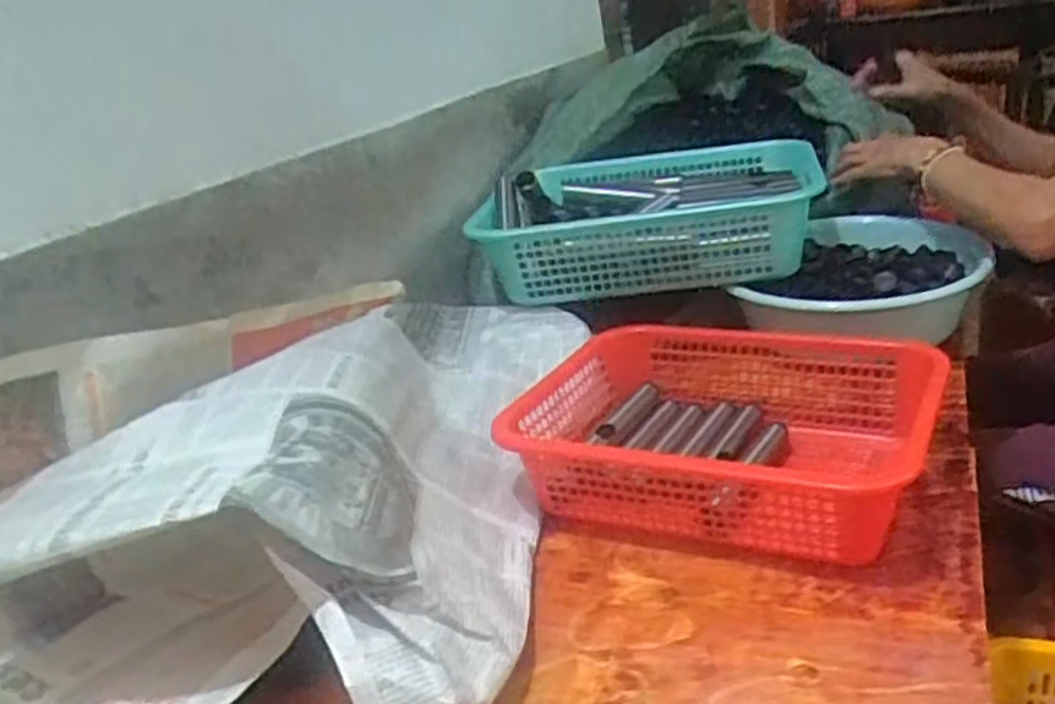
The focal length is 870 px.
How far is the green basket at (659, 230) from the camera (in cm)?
97.0
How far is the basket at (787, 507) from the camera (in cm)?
74.2
